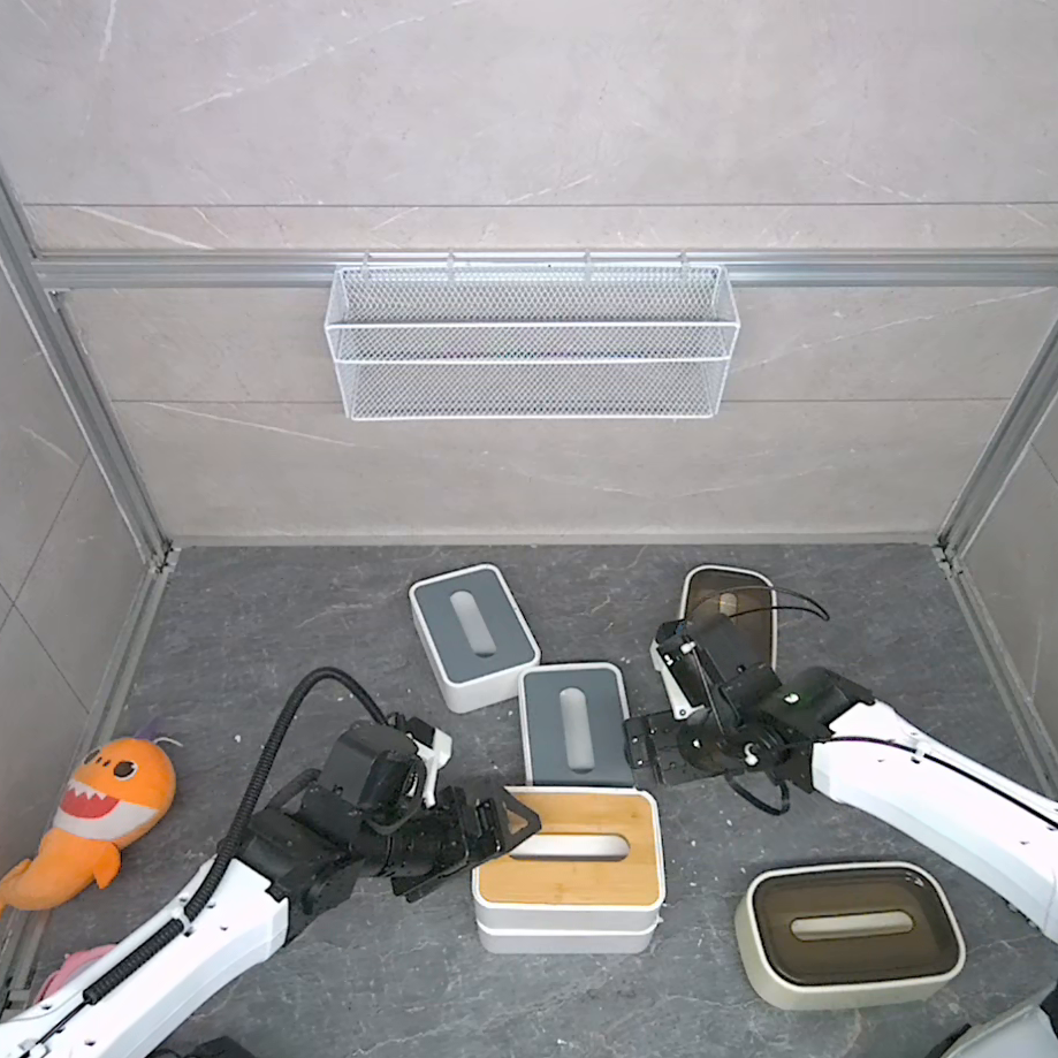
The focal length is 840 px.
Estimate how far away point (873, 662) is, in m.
1.102
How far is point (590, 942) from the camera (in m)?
0.856
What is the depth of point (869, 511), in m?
1.240
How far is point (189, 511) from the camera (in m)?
1.238
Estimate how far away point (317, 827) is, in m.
0.627
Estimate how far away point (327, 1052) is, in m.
0.802
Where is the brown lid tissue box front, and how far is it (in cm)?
(808, 939), 81.3 cm
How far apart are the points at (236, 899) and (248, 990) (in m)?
0.367
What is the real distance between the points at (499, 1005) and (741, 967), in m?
0.245
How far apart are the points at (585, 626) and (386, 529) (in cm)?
34.8
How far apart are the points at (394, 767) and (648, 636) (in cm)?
56.9
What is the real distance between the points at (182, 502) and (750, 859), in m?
0.911
